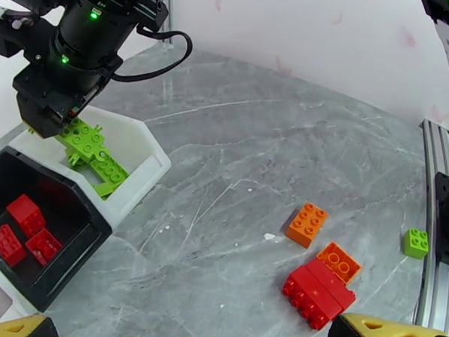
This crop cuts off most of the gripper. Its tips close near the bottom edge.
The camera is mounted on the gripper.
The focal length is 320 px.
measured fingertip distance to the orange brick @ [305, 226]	28.4cm
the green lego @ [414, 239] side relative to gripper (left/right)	right
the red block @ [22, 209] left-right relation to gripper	left
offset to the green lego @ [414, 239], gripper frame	27.7cm right, 12.6cm down and 18.8cm forward
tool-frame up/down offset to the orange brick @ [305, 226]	12.0cm down
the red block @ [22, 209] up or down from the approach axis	down
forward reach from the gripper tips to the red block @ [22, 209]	22.7cm
